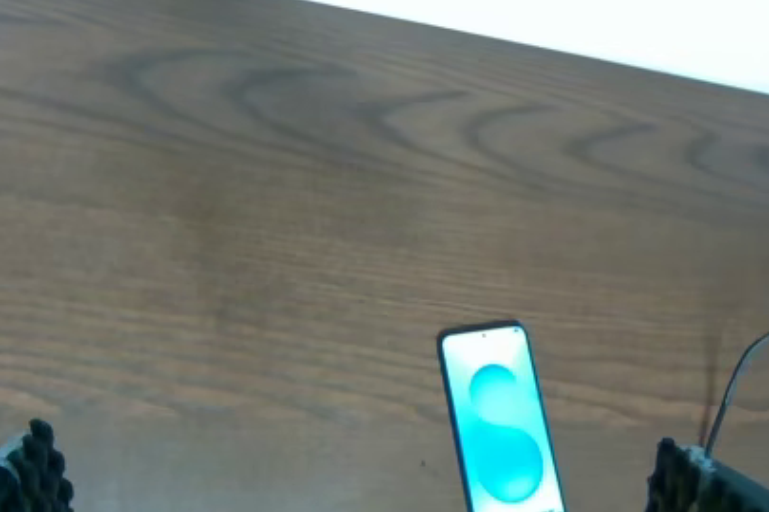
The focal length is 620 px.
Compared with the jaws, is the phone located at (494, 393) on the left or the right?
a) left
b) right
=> b)
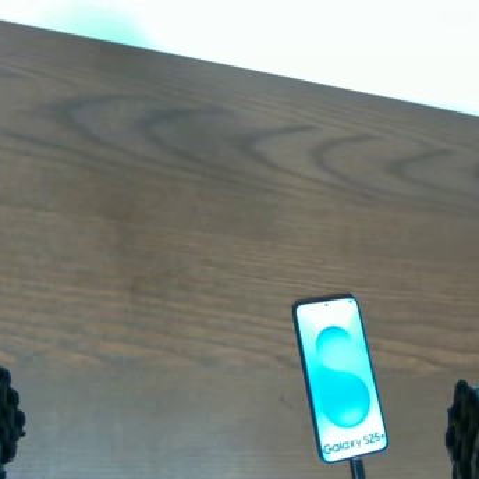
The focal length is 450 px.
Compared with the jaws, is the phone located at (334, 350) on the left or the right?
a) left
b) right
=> b)
